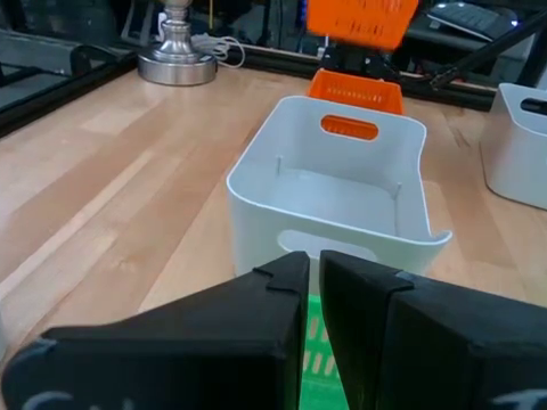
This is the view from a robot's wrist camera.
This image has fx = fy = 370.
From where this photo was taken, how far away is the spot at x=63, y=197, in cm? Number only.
32.7

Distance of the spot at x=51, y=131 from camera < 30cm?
no

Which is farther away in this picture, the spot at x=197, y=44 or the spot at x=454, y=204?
spot at x=197, y=44

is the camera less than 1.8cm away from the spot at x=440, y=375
no

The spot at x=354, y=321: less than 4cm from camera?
no

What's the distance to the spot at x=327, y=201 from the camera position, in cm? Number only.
36.6

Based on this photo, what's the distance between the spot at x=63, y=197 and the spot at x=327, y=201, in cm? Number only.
24.3

